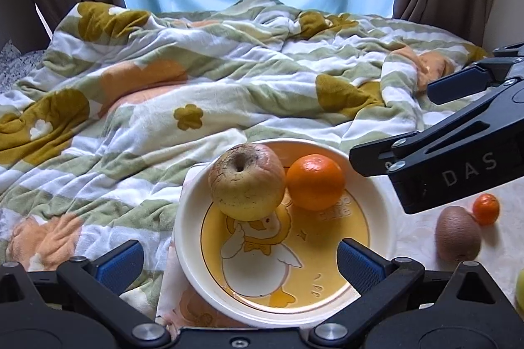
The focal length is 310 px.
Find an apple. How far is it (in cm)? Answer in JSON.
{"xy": [247, 179], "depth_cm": 25.4}
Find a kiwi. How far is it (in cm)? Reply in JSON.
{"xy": [457, 231], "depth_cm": 22.8}
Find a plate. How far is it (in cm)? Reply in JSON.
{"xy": [270, 272], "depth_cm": 25.8}
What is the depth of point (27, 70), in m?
0.876
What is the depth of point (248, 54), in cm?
80.8
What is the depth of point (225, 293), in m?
0.243
